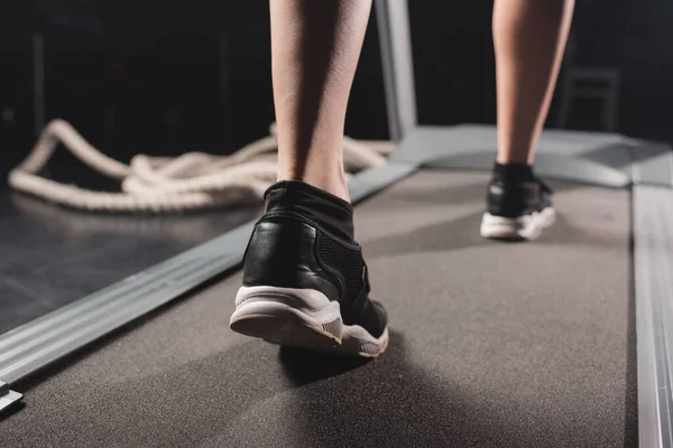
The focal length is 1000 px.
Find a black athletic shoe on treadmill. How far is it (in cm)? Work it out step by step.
Pixel: (309, 278)
Opposite edges: (275, 184), (335, 352)
Apparent span = √((335 - 275)² + (352 - 184)²) = 178 px
Actual span ≈ 17.2 cm
Depth = focal length · actual span / apparent span = 1000 · 17.2 / 178 = 96.6 cm
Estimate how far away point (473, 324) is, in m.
1.189
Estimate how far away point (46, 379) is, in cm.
102.0
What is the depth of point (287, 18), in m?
0.985
